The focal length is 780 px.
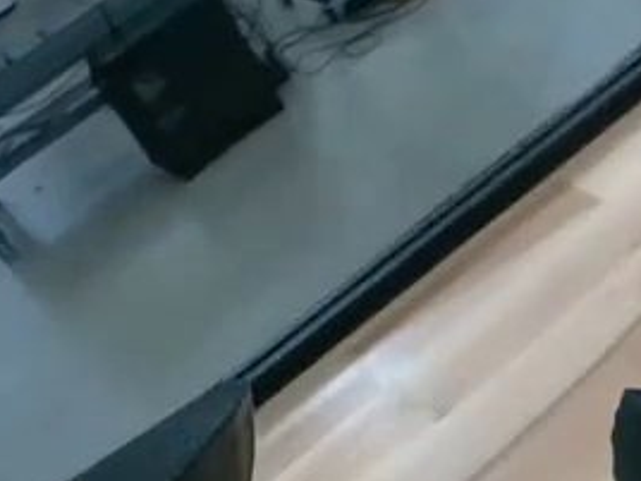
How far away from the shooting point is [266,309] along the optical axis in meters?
2.079

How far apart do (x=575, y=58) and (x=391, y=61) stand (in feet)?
2.437

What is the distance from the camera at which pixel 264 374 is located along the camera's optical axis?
0.458 metres

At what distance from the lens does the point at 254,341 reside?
2.007 meters

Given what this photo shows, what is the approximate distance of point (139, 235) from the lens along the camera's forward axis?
2.721m

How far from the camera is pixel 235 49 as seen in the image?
8.998ft

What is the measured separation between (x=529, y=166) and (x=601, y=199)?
0.053 metres

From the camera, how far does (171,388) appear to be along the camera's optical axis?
6.607ft

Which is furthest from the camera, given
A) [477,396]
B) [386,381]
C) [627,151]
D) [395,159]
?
[395,159]

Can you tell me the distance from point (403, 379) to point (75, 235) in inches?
106.72

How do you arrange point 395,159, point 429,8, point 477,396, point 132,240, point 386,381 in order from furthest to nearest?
1. point 429,8
2. point 132,240
3. point 395,159
4. point 386,381
5. point 477,396

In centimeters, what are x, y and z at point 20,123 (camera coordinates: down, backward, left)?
(-46.5, -318.8, 119.6)

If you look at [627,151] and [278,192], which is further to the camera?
[278,192]

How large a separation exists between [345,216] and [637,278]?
1842mm

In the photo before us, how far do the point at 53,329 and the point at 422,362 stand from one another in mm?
2308

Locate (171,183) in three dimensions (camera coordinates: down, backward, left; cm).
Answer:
(-20.8, -291.2, 54.7)

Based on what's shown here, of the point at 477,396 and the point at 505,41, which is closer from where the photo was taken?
the point at 477,396

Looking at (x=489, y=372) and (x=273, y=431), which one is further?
(x=273, y=431)

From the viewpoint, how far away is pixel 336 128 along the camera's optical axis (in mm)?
2645

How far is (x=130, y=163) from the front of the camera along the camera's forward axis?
10.494 feet

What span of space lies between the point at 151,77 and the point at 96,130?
3.662 ft

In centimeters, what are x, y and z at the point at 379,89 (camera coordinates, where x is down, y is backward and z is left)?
(-52.0, -271.4, -20.7)

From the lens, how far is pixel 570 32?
242.3 cm
